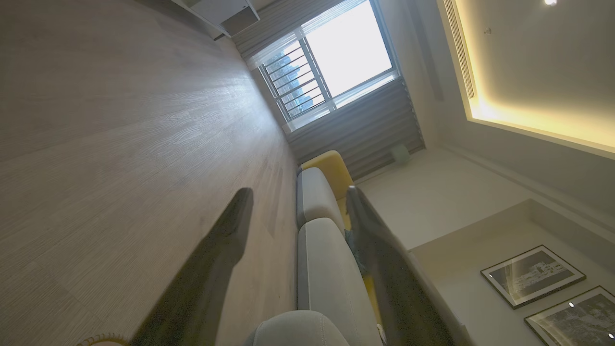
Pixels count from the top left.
In camera coordinates, the point at (x=202, y=109) has a depth of 1.34 m.
The z-distance from the camera to the point at (x=450, y=196) is 2.78 m.
For the point at (x=150, y=148) versus the point at (x=313, y=140), the deeper object is the point at (x=313, y=140).
The point at (x=338, y=187) appears at a camera distance of 3.11 m.
Between the point at (x=187, y=171) and the point at (x=445, y=283), the one lying at greater depth is the point at (x=445, y=283).
From the point at (x=202, y=109) to the point at (x=150, y=148) it is 0.59 m.
